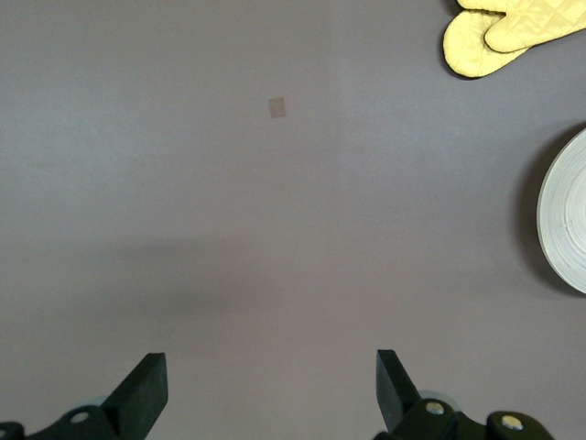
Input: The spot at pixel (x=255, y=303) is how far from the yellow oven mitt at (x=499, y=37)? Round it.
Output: 56 cm.
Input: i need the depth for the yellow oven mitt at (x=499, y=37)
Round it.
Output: 52 cm.
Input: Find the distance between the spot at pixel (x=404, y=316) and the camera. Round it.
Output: 60 cm.
